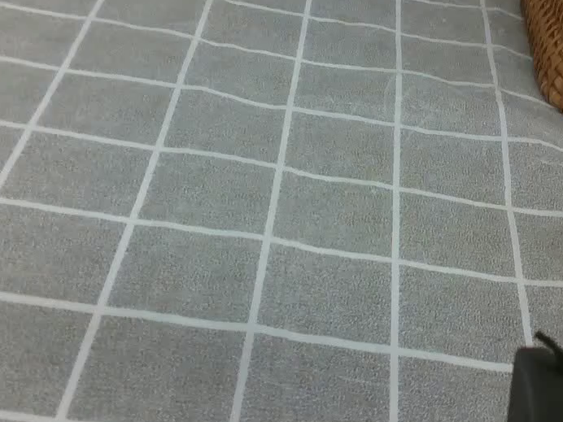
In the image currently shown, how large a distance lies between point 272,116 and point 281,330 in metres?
0.11

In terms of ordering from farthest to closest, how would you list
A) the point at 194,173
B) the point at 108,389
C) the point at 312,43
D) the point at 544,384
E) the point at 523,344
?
the point at 312,43, the point at 194,173, the point at 523,344, the point at 108,389, the point at 544,384

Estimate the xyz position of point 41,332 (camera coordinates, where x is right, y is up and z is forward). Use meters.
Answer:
(-0.073, -0.037, 0.234)

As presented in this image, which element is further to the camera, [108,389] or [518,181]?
[518,181]

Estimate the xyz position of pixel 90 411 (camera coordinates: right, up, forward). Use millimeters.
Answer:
(-55, -58, 217)

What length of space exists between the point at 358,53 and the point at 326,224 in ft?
0.39

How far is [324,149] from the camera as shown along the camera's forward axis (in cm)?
30.8

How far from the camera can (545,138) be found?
0.33 metres

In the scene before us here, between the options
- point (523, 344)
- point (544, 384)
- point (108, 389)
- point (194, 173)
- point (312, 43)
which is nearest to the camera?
point (544, 384)

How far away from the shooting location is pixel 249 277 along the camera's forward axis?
0.841 feet

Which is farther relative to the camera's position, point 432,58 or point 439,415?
point 432,58

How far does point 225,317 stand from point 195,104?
0.11 metres

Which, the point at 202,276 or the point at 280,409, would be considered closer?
the point at 280,409

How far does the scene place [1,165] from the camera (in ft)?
0.92

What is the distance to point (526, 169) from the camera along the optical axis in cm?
31.3

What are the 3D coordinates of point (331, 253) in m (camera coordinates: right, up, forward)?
(0.018, -0.016, 0.268)

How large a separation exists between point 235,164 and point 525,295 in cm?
12.3

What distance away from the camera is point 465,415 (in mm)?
228

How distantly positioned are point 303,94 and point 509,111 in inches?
3.89

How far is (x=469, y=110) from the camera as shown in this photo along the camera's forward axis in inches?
13.33

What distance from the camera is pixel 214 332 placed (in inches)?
9.42

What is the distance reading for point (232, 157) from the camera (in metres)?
0.30

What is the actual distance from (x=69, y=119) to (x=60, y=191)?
0.135 feet
